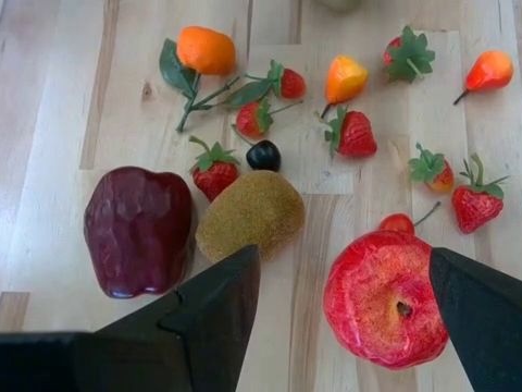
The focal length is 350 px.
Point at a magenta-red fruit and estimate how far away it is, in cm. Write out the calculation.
Pixel: (386, 296)
Opposite edges: (369, 233), (394, 369)
Size in the image = √((394 - 369)² + (369 - 233)²) = 138 px
Physical size ≈ 7.2 cm
Distance = focal length · physical size / size in the image = 350 · 7.2 / 138 = 18.3 cm
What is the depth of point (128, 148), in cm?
28.0
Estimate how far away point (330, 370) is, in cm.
23.9
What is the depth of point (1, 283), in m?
0.262
